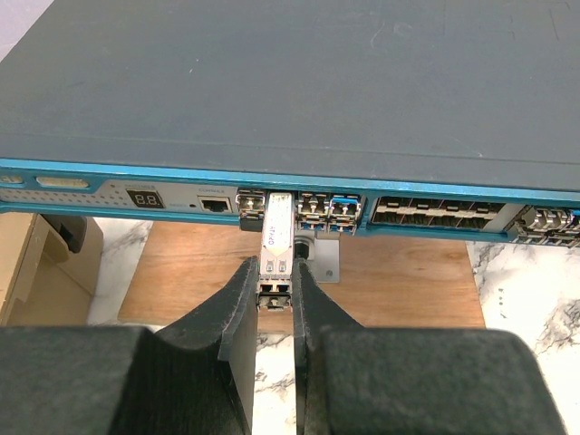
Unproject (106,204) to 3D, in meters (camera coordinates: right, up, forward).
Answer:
(-0.101, 0.009, 0.191)

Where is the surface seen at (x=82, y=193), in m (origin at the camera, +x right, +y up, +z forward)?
(-0.105, 0.014, 0.175)

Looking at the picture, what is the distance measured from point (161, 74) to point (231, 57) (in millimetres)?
41

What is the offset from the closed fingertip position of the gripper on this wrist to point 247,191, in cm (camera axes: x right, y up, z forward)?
(-1.4, 3.3, 1.6)

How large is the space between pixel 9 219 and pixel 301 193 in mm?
292

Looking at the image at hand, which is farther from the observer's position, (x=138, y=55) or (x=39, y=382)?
(x=138, y=55)

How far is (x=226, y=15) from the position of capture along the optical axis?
231 millimetres

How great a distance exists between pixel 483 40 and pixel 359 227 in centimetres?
14.5

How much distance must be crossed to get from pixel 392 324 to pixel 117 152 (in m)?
0.35

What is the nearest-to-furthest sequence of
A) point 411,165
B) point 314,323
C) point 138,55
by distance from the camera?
1. point 314,323
2. point 411,165
3. point 138,55

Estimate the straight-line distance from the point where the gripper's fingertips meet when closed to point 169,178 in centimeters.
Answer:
6.3

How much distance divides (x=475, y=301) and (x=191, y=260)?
363 millimetres

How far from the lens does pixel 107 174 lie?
16.1 centimetres

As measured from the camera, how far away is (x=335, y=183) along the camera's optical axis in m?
0.16

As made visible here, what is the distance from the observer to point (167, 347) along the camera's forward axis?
42 millimetres

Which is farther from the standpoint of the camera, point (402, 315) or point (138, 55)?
point (402, 315)

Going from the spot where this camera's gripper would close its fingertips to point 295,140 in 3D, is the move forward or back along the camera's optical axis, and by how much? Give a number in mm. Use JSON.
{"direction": "forward", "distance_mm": 21}

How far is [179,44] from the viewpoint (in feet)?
0.70

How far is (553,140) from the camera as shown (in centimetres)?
17.0

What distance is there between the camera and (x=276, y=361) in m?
0.41

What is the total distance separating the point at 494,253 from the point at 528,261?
0.04 metres

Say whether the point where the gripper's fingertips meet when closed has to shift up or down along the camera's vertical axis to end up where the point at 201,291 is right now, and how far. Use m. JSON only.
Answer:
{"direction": "down", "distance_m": 0.069}

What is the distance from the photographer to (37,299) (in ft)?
1.11

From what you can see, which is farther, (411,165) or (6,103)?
(6,103)

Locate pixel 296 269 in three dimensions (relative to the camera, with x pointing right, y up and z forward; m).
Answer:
(0.001, -0.017, 0.130)

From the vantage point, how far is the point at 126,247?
0.51 metres

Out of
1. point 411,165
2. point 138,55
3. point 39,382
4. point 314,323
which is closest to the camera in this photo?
point 39,382
